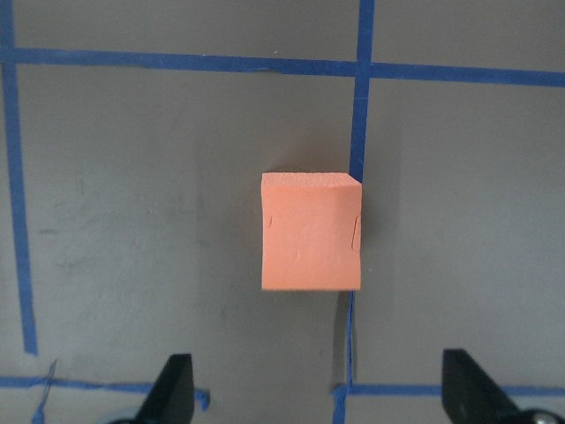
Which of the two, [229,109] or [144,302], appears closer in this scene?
[229,109]

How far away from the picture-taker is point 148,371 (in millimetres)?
313

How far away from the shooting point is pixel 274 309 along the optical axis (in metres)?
0.306

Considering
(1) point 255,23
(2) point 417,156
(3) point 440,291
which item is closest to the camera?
(1) point 255,23

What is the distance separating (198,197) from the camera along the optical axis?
0.941 ft

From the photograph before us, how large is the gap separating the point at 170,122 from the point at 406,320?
223mm

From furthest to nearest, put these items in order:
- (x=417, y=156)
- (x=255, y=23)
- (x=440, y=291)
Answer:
(x=440, y=291), (x=417, y=156), (x=255, y=23)

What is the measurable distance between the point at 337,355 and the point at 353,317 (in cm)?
3.3

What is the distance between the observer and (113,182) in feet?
0.928

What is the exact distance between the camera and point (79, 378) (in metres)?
0.313

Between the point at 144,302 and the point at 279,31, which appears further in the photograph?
the point at 144,302

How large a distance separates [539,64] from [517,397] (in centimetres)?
25.3

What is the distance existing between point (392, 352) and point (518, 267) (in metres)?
0.113

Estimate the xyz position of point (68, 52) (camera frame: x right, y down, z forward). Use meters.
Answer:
(-0.140, -0.104, 0.265)

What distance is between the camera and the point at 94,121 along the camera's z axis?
0.900ft

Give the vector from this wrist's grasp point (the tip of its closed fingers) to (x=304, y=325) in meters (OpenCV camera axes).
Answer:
(0.003, 0.027, 0.149)

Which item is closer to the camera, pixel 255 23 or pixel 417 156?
pixel 255 23

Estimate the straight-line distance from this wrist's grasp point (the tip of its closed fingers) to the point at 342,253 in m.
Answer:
0.087

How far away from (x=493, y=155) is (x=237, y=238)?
0.189 metres

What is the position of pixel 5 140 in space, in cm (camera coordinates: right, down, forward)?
(-18.7, -4.9, 27.5)

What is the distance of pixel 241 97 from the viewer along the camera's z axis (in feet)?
0.898

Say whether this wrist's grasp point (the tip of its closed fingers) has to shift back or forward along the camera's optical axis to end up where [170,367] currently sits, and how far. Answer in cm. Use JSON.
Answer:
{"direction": "back", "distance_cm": 2.8}

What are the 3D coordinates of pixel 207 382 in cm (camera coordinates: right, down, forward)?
(-5.9, 13.0, 31.7)

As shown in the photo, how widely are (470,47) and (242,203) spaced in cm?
18.5

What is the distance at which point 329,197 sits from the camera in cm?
23.1

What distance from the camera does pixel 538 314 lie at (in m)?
0.312

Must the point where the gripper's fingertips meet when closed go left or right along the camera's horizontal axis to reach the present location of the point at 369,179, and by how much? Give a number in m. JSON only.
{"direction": "right", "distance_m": 0.048}
